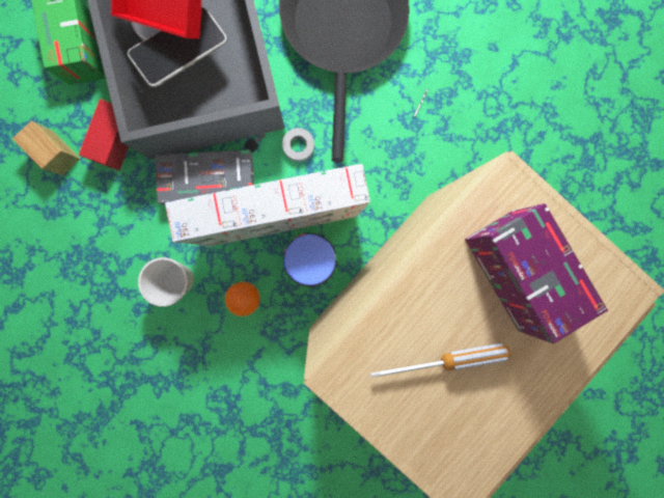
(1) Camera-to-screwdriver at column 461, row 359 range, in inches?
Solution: 17.4 inches
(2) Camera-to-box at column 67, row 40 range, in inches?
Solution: 28.3 inches
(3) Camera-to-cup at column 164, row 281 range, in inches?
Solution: 30.9 inches
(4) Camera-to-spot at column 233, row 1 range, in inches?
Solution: 31.6 inches
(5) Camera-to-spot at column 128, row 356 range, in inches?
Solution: 30.8 inches
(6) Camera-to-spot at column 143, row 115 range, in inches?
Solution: 30.3 inches
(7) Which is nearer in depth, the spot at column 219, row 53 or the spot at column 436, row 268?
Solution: the spot at column 436, row 268
